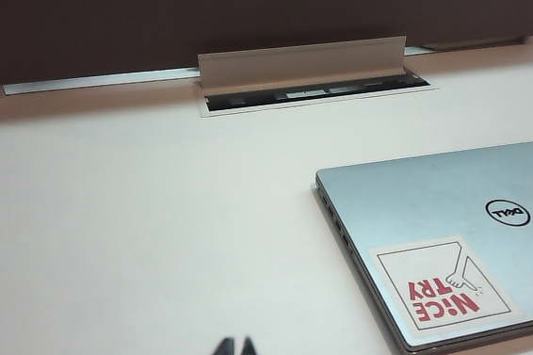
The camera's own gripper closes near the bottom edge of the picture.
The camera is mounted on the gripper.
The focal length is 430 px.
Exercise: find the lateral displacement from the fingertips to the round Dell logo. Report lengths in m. Right: 0.229 meters
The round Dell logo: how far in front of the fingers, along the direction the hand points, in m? 0.291 meters
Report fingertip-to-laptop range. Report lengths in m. 0.341 meters
